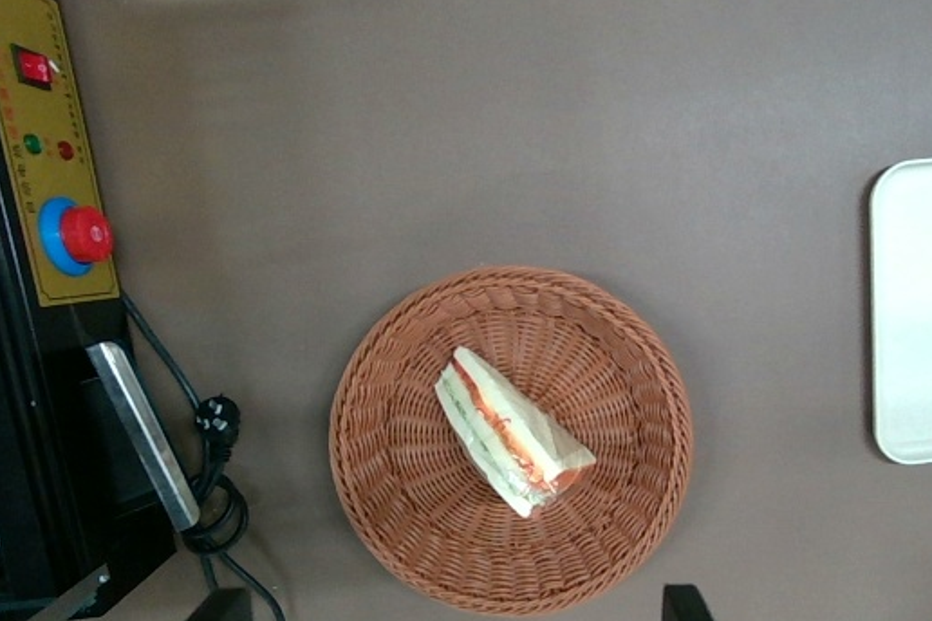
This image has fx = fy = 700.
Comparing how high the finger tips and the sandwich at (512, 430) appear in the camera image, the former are lower.
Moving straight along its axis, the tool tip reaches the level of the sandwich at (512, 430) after 14 in.
